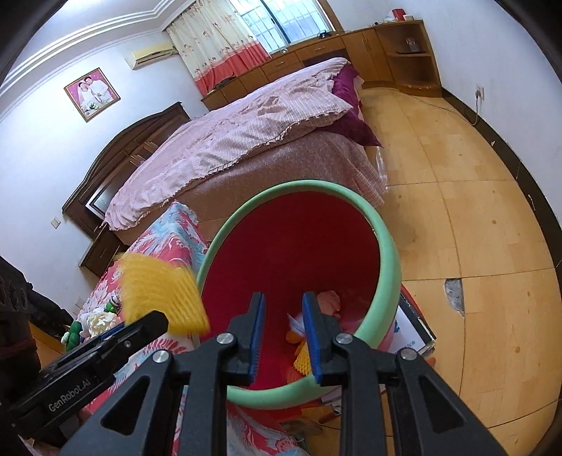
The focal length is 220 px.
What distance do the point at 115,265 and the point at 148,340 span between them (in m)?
0.429

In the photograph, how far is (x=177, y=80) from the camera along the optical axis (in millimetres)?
2259

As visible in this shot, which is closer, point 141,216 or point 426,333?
point 426,333

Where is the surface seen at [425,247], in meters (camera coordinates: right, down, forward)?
(0.515, 0.012, 0.651)

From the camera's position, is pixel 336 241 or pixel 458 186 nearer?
pixel 336 241

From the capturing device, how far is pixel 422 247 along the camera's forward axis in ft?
2.150

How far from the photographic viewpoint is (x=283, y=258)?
341 mm

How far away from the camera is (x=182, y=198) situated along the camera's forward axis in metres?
0.826

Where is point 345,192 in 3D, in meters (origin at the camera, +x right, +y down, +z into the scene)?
(0.064, -0.052, 0.205)

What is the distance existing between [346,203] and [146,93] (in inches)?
124.08

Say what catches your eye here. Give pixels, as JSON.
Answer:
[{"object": "yellow foam net", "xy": [158, 291]}]

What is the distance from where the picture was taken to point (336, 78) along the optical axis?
33.77 inches

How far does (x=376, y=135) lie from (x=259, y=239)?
135.5cm

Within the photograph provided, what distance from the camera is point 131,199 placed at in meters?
1.225

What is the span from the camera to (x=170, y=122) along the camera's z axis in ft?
7.242

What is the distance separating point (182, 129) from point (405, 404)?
2.699 metres

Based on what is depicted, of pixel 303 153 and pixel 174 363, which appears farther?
pixel 303 153

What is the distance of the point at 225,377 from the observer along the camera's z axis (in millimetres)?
65
